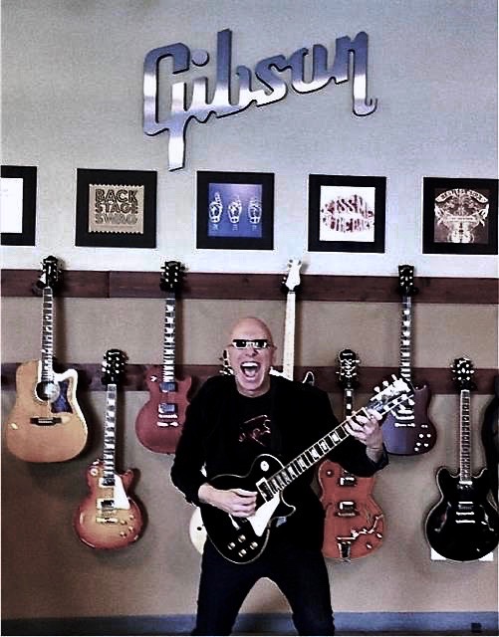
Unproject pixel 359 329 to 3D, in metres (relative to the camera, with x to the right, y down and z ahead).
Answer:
(0.48, 0.05, 3.31)

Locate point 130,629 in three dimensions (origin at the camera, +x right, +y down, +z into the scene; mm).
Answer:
(-506, 1328, 3227)

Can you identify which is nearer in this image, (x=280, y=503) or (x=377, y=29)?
(x=280, y=503)

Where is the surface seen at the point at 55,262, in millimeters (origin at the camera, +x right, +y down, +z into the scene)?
(-820, -238, 3193)

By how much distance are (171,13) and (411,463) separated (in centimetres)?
222

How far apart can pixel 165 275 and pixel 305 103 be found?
38.3 inches

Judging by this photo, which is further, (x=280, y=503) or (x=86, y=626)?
(x=86, y=626)

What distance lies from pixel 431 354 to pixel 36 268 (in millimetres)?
1759

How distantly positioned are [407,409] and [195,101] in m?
1.61

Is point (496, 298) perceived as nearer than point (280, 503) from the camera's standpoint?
No

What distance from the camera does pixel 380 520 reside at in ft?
10.4

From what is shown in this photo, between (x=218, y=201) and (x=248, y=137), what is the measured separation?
31cm

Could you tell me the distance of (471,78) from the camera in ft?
11.0

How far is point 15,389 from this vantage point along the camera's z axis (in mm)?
3211

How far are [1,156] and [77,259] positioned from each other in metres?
0.54

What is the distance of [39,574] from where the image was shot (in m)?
3.23

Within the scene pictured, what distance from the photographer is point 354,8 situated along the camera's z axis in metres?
3.32

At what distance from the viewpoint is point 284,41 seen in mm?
3303

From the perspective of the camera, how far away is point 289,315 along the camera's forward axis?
3.23m

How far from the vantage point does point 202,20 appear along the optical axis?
3281mm

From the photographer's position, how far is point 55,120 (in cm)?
325
